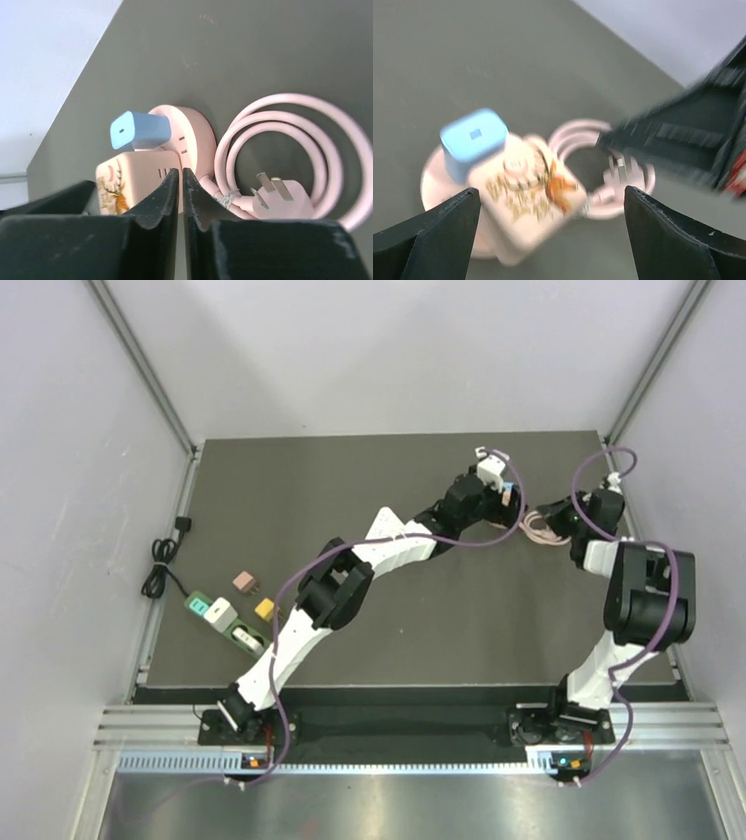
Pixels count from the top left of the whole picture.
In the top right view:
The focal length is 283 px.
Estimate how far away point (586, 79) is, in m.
0.344
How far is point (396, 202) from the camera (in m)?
0.222
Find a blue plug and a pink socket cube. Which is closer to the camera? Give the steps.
Blue plug: at (474, 143), depth ~ 18.5 cm
Pink socket cube: at (530, 193), depth ~ 15.8 cm
Comparison: 15.8 < 18.5
Closer to the camera: pink socket cube
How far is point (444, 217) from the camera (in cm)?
10.1
